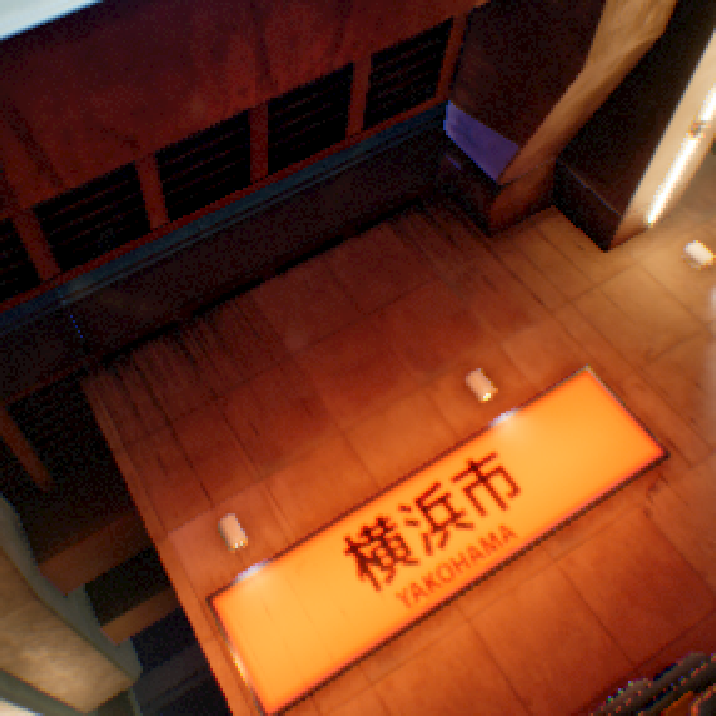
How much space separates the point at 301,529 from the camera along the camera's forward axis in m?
12.2

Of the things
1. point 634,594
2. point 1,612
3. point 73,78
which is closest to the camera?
point 73,78

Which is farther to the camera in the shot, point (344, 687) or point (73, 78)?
point (344, 687)

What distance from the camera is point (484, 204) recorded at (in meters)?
14.3

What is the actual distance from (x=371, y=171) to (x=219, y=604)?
27.1 ft

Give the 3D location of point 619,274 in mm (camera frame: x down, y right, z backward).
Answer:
(-1567, 4378, -14493)

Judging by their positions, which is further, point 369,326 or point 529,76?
point 369,326

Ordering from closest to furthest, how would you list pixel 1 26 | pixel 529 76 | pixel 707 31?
1. pixel 1 26
2. pixel 707 31
3. pixel 529 76

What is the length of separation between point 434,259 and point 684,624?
6.34 m

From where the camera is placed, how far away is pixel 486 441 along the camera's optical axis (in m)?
12.8

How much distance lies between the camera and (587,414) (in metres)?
13.1

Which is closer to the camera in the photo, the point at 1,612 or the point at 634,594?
the point at 634,594

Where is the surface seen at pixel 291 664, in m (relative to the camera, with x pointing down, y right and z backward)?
(3.83, -0.96, -11.25)

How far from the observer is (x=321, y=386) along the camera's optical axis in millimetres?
13236

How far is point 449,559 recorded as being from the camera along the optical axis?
11973 millimetres

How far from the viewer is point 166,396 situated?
12999mm

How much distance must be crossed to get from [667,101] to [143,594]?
52.6ft

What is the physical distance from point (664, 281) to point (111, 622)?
14.7 meters

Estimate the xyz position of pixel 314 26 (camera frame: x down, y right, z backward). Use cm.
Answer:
(-356, -46, -814)

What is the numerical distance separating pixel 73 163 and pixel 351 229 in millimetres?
7901

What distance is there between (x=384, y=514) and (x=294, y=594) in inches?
66.0

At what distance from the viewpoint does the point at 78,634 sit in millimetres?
16747

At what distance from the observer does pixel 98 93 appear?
7.16 metres
